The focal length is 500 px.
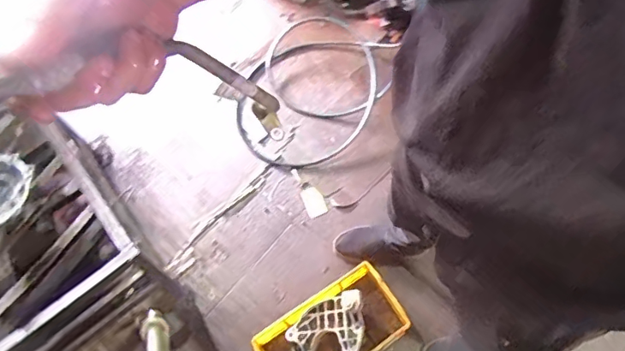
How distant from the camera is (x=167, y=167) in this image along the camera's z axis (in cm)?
151.3

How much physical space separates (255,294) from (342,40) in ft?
2.750

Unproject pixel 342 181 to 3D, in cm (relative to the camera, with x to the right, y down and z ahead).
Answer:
(9.2, 1.7, 143.6)

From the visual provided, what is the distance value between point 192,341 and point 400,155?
0.816 m

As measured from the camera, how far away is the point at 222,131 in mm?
1591

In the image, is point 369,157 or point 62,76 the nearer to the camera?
point 62,76

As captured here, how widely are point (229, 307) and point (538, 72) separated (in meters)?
1.220

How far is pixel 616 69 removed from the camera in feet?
0.687

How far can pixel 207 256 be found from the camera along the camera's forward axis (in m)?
1.429

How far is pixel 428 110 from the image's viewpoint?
376 millimetres

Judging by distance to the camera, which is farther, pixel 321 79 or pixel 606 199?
pixel 321 79

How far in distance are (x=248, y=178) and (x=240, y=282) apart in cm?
29.8

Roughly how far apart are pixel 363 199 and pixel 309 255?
212mm

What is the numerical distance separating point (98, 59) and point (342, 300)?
3.019ft

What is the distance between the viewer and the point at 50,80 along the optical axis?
317 mm

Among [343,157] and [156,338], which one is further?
[343,157]

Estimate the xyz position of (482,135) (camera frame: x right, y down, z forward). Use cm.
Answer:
(11.5, -2.7, 32.7)

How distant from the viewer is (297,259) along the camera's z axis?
4.498 feet

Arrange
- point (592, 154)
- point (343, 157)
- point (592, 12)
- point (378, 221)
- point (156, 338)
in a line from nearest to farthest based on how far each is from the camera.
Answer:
1. point (592, 12)
2. point (592, 154)
3. point (156, 338)
4. point (378, 221)
5. point (343, 157)

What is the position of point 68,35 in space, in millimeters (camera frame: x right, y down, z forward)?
(-151, -88, 327)

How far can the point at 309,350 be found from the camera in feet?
3.946

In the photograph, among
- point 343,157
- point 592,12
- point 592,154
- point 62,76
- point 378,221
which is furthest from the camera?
point 343,157

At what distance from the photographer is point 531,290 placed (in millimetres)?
436
